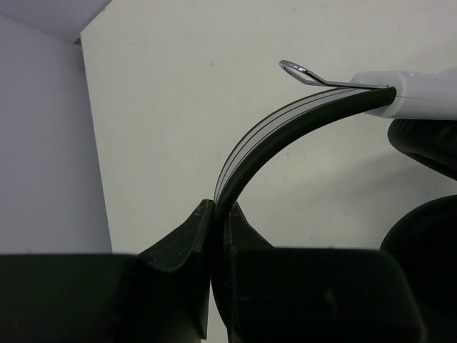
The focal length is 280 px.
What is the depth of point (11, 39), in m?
0.53
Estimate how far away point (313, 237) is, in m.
0.32
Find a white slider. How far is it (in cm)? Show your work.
Location: (421, 93)
Endpoints: (403, 118), (404, 71)
Apparent size = √((404 − 403)² + (118 − 71)²) = 47 px
True size ≈ 1.8 cm
Depth = focal length × true size ÷ apparent size = 280 × 1.8 ÷ 47 = 10.7 cm
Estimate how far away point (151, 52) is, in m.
0.48
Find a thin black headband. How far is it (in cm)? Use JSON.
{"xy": [285, 124], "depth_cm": 11.3}
